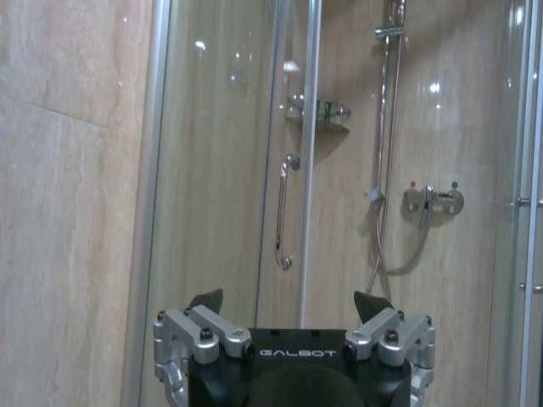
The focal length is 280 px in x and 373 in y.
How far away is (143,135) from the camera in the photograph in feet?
2.351

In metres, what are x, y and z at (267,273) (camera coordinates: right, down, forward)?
(-0.015, 0.093, 0.511)

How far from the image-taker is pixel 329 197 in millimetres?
1335

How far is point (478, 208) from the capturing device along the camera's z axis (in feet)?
3.384

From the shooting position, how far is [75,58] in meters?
0.593

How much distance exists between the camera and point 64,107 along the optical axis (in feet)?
1.906

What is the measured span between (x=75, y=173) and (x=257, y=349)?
2.122 feet

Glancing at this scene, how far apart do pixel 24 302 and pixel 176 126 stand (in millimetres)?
451

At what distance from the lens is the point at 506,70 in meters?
1.022

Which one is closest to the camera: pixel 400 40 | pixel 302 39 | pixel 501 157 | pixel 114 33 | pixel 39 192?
pixel 302 39

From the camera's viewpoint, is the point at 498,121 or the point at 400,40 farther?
the point at 400,40

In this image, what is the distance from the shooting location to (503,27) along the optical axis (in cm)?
103.6

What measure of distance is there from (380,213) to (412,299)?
0.963 ft

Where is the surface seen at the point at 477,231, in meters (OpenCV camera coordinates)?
(0.754, 0.069, 1.026)

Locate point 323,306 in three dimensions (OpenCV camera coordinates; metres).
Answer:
(0.224, 0.350, 1.286)

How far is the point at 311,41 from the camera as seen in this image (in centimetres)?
49.8

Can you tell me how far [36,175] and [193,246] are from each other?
400 mm

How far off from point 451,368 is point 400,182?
56.6 centimetres

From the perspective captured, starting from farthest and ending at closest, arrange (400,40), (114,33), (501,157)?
(400,40)
(501,157)
(114,33)

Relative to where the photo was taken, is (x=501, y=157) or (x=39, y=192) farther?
(x=501, y=157)

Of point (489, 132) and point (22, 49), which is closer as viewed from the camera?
point (22, 49)

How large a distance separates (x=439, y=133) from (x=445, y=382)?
0.728 meters

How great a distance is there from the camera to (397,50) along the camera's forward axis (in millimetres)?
1213
